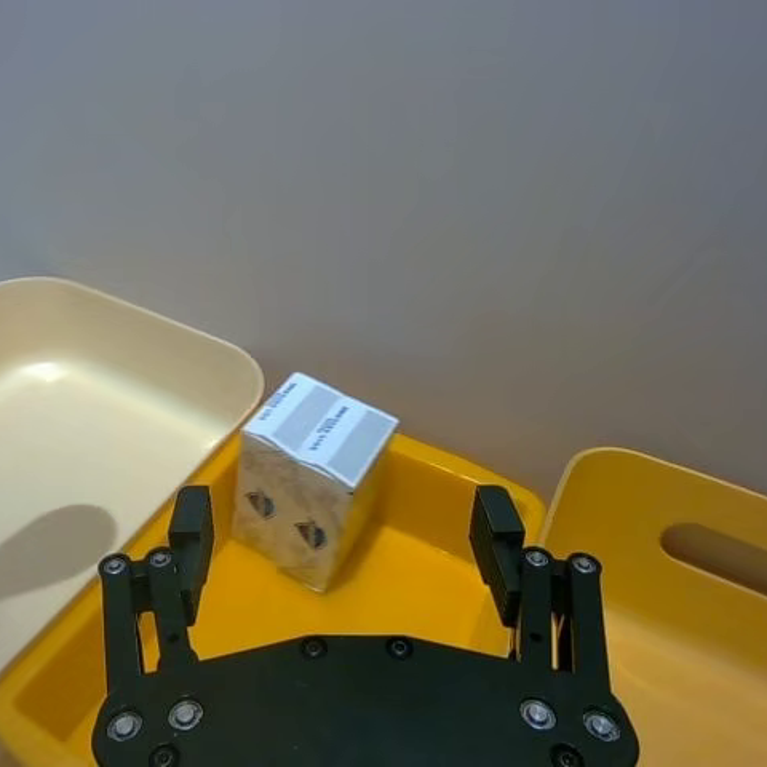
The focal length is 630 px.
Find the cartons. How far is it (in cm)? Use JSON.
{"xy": [315, 476], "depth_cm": 32.1}
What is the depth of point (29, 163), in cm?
44.6
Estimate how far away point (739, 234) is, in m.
0.26
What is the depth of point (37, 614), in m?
0.36
